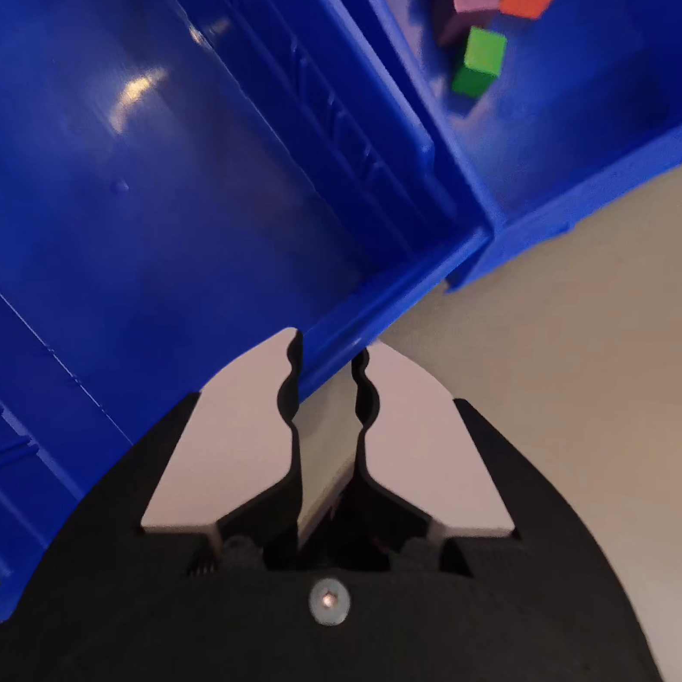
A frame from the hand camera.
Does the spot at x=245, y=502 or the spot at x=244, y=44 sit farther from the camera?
The spot at x=244, y=44.
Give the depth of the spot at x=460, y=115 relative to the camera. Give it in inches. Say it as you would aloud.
Nine inches.
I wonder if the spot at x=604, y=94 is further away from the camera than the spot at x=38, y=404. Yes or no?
Yes.
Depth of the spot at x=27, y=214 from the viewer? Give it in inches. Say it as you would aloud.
Seven inches.
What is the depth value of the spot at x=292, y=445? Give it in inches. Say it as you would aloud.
Three inches.
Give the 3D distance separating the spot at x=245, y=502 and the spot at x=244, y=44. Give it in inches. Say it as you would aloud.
Seven inches.
